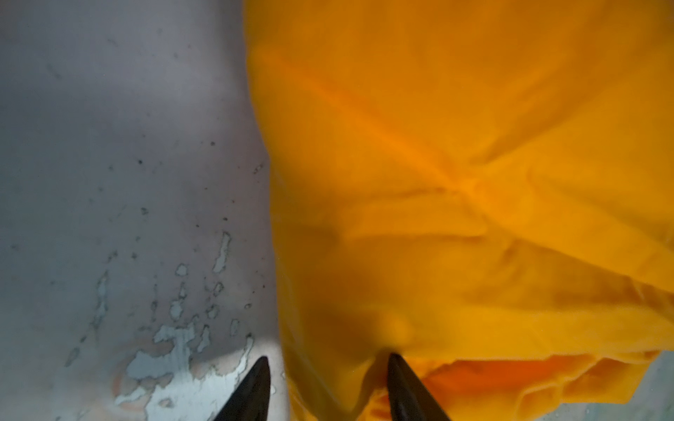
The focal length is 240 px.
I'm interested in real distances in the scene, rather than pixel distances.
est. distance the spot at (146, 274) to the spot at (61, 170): 4.1 cm
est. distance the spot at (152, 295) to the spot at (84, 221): 3.3 cm
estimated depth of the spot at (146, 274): 9.0 cm
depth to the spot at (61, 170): 7.8 cm
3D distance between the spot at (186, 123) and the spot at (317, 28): 5.6 cm
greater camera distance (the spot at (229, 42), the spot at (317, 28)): the spot at (229, 42)
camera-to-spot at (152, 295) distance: 9.2 cm
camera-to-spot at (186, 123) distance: 8.6 cm
